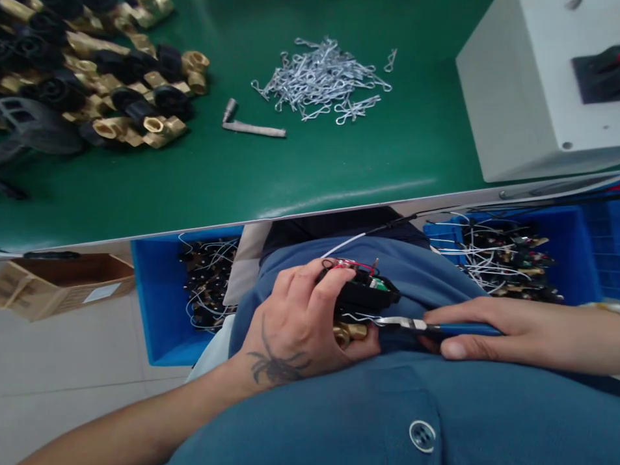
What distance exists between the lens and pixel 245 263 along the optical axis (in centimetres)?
48.2

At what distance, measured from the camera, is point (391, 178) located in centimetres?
23.1

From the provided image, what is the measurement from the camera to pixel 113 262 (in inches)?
43.34

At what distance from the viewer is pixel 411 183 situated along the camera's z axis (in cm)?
22.8

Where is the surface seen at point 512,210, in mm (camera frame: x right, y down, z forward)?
(645, -93, 636)

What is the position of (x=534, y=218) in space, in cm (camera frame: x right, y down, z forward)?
(80.6, -6.7, 71.4)

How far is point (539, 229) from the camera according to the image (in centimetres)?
70.1

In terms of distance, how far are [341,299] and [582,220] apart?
41.26 inches

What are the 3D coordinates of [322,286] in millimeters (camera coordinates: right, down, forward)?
(9, 50, 140)

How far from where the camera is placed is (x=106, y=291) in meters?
0.828

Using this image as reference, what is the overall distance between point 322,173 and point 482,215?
0.720 meters

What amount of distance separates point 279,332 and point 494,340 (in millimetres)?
143

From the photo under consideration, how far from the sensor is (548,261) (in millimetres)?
638

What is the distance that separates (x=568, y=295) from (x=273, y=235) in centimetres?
110.5

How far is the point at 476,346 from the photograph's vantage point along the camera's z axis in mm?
123

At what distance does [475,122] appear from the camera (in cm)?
22.7

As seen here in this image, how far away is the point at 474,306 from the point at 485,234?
31.57 inches
